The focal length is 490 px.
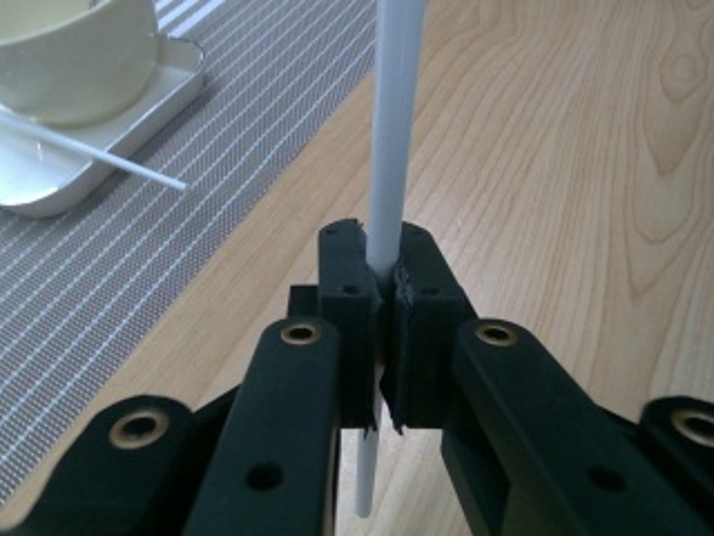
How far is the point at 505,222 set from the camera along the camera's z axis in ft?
0.710

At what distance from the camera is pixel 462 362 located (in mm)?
75

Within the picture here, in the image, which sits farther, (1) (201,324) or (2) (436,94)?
(2) (436,94)

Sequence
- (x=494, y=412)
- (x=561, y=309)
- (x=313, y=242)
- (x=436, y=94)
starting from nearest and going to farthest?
(x=494, y=412) < (x=561, y=309) < (x=313, y=242) < (x=436, y=94)

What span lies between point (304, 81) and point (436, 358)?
9.88 inches

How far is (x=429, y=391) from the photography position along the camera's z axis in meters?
0.086

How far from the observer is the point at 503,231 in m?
0.213

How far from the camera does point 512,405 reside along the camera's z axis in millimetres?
62

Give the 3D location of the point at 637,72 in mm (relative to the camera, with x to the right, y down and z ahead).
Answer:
(153, -107, 269)

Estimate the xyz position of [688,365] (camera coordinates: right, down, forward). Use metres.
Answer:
(0.115, 0.034, 0.171)

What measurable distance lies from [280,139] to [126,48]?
97 mm

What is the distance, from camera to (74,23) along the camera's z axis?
0.725ft

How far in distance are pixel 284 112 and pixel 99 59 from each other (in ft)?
0.324

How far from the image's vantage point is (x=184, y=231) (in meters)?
0.229

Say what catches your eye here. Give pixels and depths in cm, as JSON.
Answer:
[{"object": "white straw", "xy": [391, 135], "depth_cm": 7.7}]

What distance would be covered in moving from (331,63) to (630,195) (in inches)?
7.38

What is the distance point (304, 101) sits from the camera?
282 mm

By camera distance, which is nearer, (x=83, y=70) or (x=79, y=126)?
(x=83, y=70)
